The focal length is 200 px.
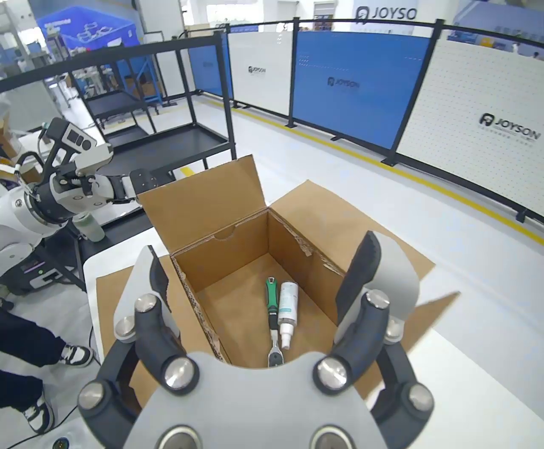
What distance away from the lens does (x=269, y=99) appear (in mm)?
2936

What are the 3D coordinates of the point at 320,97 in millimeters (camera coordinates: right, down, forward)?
(665, -1525, 2428)

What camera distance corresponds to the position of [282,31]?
230.6 centimetres

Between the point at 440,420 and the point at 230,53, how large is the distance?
4015mm

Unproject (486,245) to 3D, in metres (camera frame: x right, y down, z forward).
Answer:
(1.533, 0.149, 1.315)

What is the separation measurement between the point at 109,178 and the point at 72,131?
8.7 cm

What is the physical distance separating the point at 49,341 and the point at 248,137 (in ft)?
8.146

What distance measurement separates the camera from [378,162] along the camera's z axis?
2.110m

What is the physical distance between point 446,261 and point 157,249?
5.260 ft

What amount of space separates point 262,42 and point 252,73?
0.432 meters

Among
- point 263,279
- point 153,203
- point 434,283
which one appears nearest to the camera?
point 153,203

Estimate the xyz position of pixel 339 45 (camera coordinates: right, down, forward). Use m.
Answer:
(0.777, -1.851, 2.011)

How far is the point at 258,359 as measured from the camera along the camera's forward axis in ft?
1.279

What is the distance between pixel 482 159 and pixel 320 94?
1750 millimetres

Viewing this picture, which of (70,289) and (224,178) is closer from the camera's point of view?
(224,178)

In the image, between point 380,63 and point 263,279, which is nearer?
point 263,279

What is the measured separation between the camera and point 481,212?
60.88 inches

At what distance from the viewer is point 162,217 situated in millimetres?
371

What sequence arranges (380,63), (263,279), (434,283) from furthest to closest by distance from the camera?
(380,63), (434,283), (263,279)

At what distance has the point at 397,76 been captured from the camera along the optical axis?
1796mm

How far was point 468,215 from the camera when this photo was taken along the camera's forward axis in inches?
59.90

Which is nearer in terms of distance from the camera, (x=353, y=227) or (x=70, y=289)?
(x=353, y=227)

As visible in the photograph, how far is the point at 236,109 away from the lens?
342.9 cm
